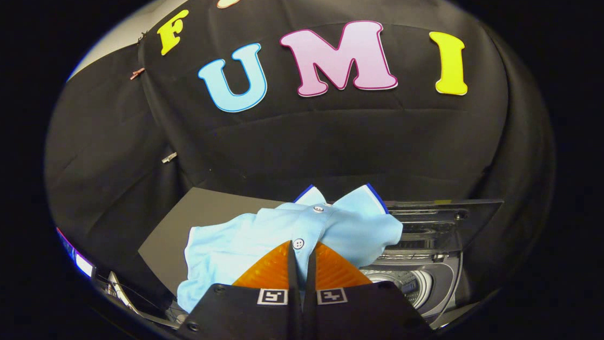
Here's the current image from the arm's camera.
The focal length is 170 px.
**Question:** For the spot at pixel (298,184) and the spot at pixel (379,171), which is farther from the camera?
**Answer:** The spot at pixel (298,184)

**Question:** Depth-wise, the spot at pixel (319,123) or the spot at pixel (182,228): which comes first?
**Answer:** The spot at pixel (182,228)

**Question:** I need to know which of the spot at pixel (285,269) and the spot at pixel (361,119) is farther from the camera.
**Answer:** The spot at pixel (361,119)

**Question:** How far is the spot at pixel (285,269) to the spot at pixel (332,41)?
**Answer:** 64.1 cm

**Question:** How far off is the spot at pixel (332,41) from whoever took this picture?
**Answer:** 40.3 cm

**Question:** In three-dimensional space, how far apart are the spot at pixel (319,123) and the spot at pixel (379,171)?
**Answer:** 34.8 cm

